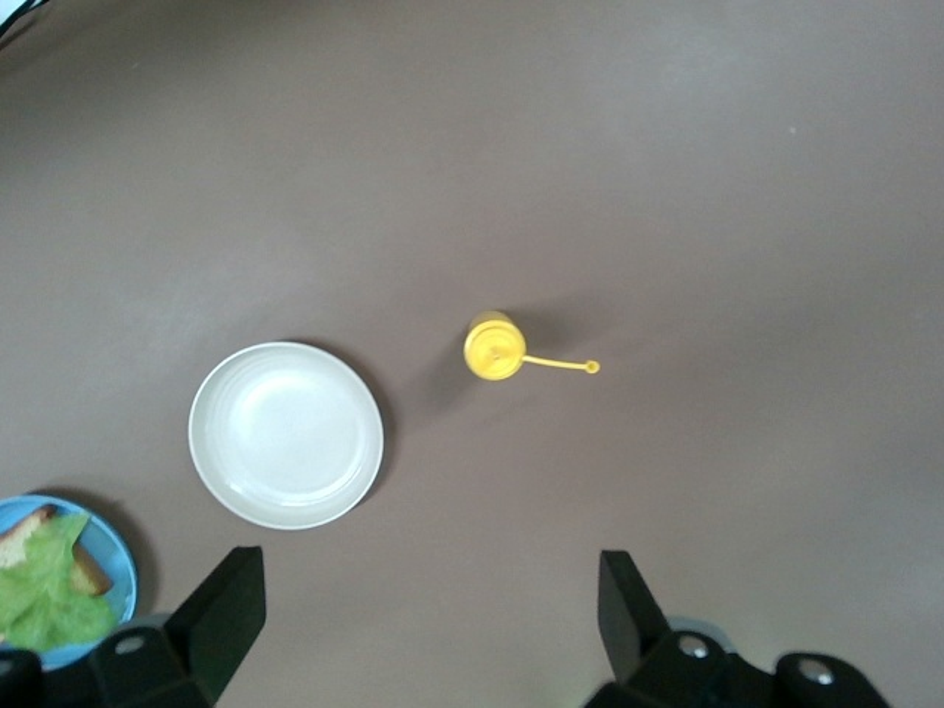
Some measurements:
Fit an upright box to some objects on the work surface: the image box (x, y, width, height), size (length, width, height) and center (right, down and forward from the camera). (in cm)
1. yellow squeeze bottle: [465, 311, 135, 70], [13.7, 4.7, 14.9], [6.3, -0.5, 51.6] cm
2. white plate: [189, 342, 195, 188], [19.3, 19.2, 2.2], [-19.0, 8.5, 59.5] cm

